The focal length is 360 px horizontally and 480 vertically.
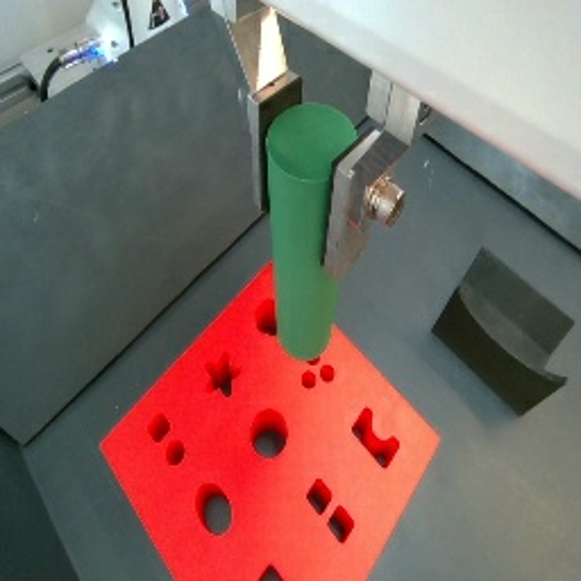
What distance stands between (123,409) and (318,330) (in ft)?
0.995

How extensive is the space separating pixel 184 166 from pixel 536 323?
1.489ft

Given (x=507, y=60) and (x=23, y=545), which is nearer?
(x=507, y=60)

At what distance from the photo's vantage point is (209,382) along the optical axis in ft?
1.180

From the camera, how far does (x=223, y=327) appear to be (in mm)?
382

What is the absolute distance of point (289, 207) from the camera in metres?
0.126

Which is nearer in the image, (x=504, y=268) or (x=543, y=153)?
(x=543, y=153)

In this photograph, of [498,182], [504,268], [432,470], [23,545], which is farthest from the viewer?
[498,182]

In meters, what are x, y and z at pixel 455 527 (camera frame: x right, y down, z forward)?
(0.172, 0.177, 0.354)

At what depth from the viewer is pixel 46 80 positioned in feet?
1.825

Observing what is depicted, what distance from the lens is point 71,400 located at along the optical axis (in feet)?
1.297

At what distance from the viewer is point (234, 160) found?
0.475 m

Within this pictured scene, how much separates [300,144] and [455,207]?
478 millimetres

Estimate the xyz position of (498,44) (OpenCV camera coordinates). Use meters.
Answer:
(0.037, -0.032, 0.060)

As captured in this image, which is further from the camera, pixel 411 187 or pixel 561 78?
pixel 411 187

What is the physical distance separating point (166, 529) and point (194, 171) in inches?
11.92

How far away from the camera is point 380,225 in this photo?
20.07 inches

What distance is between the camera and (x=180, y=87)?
16.84 inches

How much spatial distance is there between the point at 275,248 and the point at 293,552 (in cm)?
23.1

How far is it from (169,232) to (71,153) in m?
0.118

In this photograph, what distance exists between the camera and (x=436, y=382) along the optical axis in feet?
1.363

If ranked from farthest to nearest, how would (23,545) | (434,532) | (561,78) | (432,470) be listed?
(432,470), (434,532), (23,545), (561,78)

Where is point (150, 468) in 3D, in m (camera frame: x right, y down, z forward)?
(-0.121, 0.120, 0.321)
